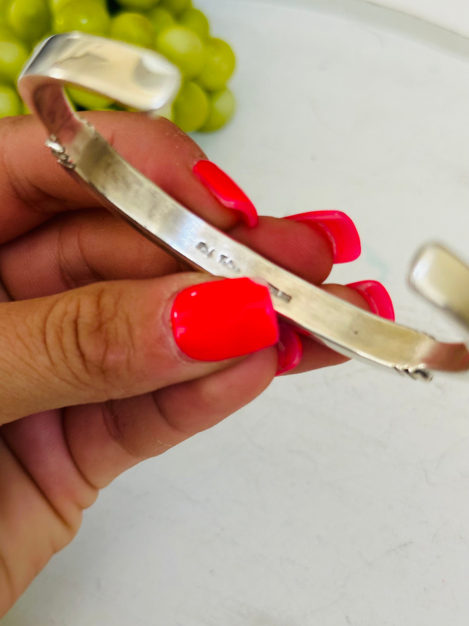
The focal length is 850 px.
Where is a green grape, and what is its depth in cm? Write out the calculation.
Pixel: (182, 50)
Edges: (164, 30), (201, 70)
Span in the image = √((201 − 164)² + (70 − 30)²) = 54 px
True span ≈ 2.0 cm
Distance = focal length × true span / span in the image = 850 × 2.0 / 54 = 31.5 cm
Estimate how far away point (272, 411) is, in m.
0.317
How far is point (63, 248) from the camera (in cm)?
28.0
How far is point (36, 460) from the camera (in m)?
0.286
